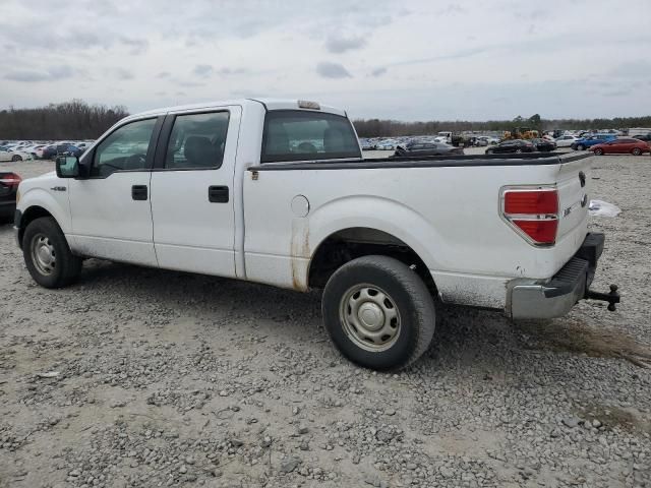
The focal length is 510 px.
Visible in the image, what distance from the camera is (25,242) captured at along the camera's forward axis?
5.76 m

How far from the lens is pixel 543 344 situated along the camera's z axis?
4105 mm

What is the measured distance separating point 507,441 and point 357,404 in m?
0.92

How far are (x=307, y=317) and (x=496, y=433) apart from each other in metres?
2.23

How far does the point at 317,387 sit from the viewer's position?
3.48 meters

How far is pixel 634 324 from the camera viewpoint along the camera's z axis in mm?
4473

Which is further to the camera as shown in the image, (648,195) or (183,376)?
(648,195)

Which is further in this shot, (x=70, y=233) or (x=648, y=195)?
(x=648, y=195)

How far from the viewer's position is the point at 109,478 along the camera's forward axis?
2574mm

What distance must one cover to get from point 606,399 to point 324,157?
3.11 m

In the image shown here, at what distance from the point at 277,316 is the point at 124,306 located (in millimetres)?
1618

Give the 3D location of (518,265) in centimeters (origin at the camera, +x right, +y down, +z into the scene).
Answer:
(115, 13, 302)

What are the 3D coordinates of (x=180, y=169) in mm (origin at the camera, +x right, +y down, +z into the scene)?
(-1270, -655, 4445)

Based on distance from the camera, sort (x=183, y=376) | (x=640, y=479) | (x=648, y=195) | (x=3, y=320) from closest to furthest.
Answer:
(x=640, y=479), (x=183, y=376), (x=3, y=320), (x=648, y=195)

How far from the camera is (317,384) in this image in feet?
11.5

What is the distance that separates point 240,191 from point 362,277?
1.27 metres

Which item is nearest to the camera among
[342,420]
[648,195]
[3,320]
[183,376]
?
[342,420]

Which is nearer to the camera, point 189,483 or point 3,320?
point 189,483

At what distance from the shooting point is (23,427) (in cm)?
303

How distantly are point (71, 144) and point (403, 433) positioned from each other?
2102 inches

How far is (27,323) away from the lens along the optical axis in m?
4.71

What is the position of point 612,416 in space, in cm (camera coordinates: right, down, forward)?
(173, 104, 306)

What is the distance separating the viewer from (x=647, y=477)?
253cm
